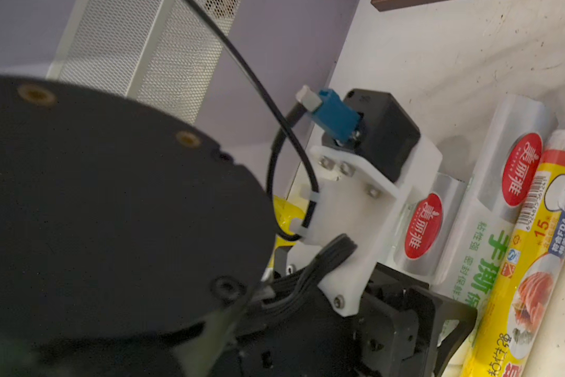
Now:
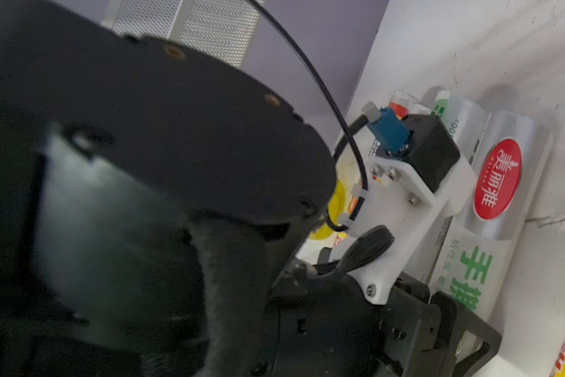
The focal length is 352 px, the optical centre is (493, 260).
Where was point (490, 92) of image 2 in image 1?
[444, 141]
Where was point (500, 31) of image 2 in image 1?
[450, 85]
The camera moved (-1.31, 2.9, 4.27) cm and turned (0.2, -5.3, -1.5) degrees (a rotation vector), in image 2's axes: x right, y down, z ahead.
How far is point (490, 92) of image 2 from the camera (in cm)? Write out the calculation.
In image 1: (444, 141)
Lens distortion: small, but non-square pixels can throw off triangulation
Estimated depth ≈ 32.0 cm
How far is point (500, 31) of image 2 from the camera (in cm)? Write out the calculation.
In image 1: (450, 85)
Lens distortion: small, but non-square pixels can throw off triangulation
Estimated depth ≈ 33.2 cm
